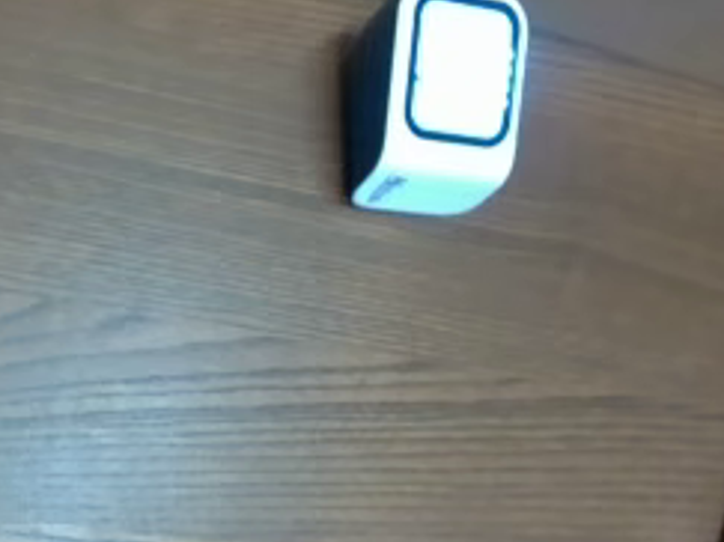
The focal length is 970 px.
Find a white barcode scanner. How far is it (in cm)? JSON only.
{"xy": [436, 64], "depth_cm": 55.4}
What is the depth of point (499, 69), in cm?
56.7
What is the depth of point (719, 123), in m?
0.749
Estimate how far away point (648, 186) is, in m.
0.707
